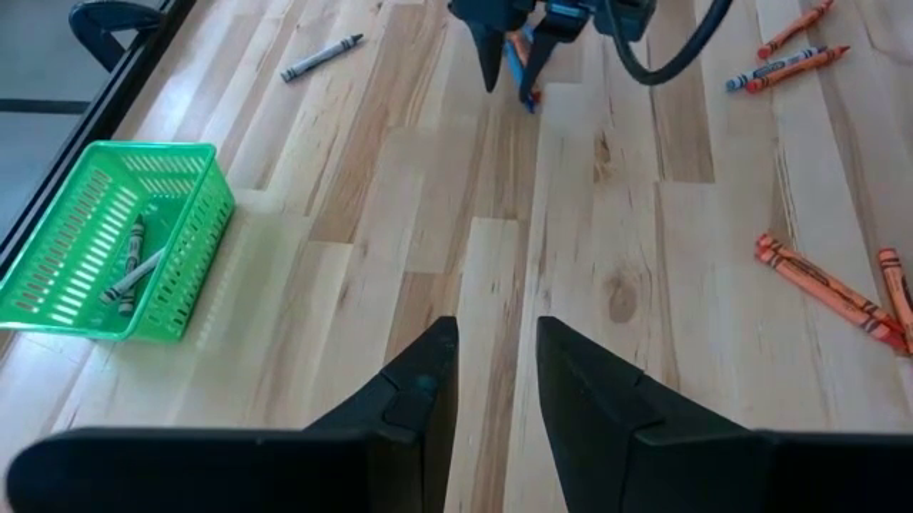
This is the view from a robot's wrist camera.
> If a depth cutoff kept only the closer of the grey-blue crayon @ (350, 42) and the orange crayon @ (889, 258), would the grey-blue crayon @ (350, 42) be cut out?
yes
> If the photo is cropped starting at the lower edge, would the grey-blue crayon @ (350, 42) be removed before the orange crayon @ (889, 258)?
no
> If the robot visits the orange-red crayon @ (765, 50) first and then the grey-blue crayon @ (350, 42), which way does it travel between them, right or left?
left
> By the rule that equal-sized things look smaller with distance, which of two equal-sized objects at these positions would seem smallest, the orange crayon @ (889, 258) or the grey-blue crayon @ (350, 42)?
the grey-blue crayon
> Does moving the orange-red crayon @ (765, 50) a short way to the right in the image take it farther from the grey-blue crayon @ (350, 42)?
yes
> If I draw an arrow from the orange crayon @ (889, 258) to the gripper, does it point left or right?
left
